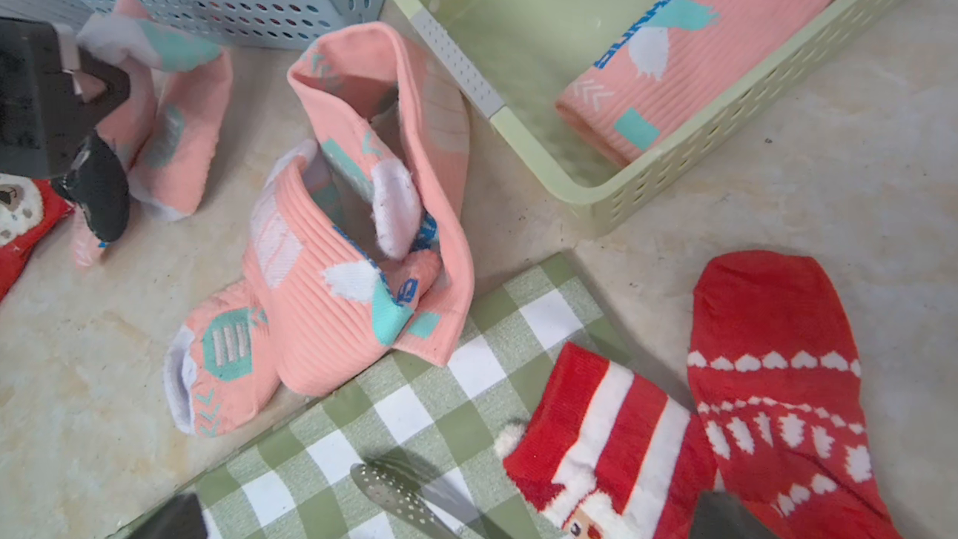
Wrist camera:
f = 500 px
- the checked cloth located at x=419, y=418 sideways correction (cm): left: 2
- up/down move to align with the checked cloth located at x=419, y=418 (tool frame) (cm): down: 13
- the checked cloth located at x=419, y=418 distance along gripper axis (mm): 137
